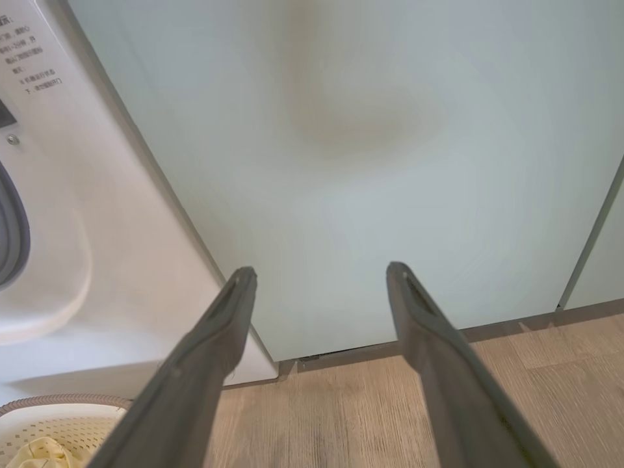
Q: What is the direct line distance between the spot at [617, 376] and the spot at [539, 372], in centimeters?
A: 10.5 cm
Q: what's the real distance the spot at [225, 140] to the spot at [515, 186]
(in centimeters)
A: 26.7 cm
Q: In terms of distance from the camera, does the spot at [515, 186] exceed the spot at [153, 281]? Return a boolean.
A: false
Q: Identify whichever of the spot at [537, 114] and the spot at [617, 376] lies farther from the camera.
A: the spot at [617, 376]
